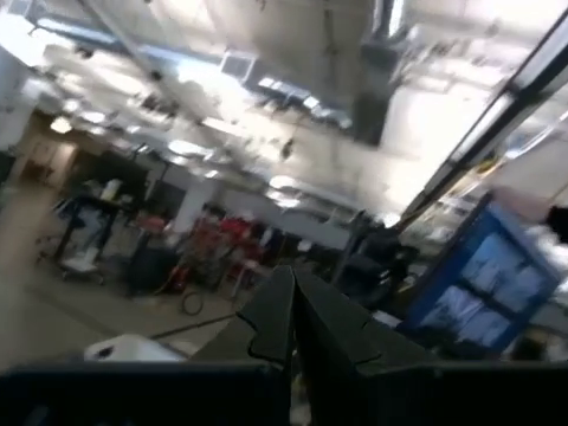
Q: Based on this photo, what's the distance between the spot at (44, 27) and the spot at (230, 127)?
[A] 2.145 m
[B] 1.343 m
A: [A]
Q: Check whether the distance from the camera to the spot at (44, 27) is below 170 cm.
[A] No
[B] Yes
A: [A]
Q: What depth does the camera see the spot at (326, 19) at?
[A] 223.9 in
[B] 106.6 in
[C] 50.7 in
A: [B]
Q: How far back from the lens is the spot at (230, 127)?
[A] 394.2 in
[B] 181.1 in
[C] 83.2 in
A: [B]
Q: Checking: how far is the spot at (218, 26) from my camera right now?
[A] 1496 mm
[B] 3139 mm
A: [B]
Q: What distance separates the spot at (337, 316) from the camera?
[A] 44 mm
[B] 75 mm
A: [B]
